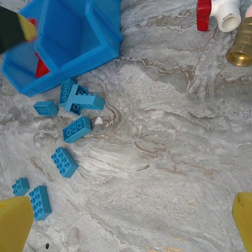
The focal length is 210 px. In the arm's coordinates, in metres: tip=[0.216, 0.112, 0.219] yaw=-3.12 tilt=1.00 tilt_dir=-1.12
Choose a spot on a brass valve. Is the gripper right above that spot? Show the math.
Brass valve: at (245, 47)
Going straight down, the gripper lands at: (223, 211)
Error right in the picture ≈ 0.072 m
Error up in the picture ≈ 0.196 m
Picture right, in the arm's axes = (cos(yaw), sin(yaw)) = (cos(-3.12), sin(-3.12)) = (-1.000, -0.022)
Picture up, in the arm's axes = (-sin(yaw), cos(yaw)) = (0.022, -1.000)
Move = error right · picture right + error up · picture up = 0.072 · (-1.000, -0.022) + 0.196 · (0.022, -1.000) = (-0.068, -0.198) m
Goal = tip + move = (0.216, 0.112) + (-0.068, -0.198) = (0.148, -0.086) m
Distance to move = √((-0.068)² + (-0.198)²) = 0.209 m
Lined up (within 0.02 m)? 0.209 ≥ 0.02, so no
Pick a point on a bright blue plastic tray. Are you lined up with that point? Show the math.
Bright blue plastic tray: at (82, 55)
Going straight down, the gripper lands at: (223, 211)
Error right in the picture ≈ -0.208 m
Error up in the picture ≈ 0.311 m
Picture right, in the arm's axes = (cos(yaw), sin(yaw)) = (cos(-3.12), sin(-3.12)) = (-1.000, -0.022)
Picture up, in the arm's axes = (-sin(yaw), cos(yaw)) = (0.022, -1.000)
Move = error right · picture right + error up · picture up = -0.208 · (-1.000, -0.022) + 0.311 · (0.022, -1.000) = (0.215, -0.306) m
Goal = tip + move = (0.216, 0.112) + (0.215, -0.306) = (0.431, -0.194) m
Distance to move = √(0.215² + (-0.306)²) = 0.374 m
Lined up (within 0.02 m)? 0.374 ≥ 0.02, so no
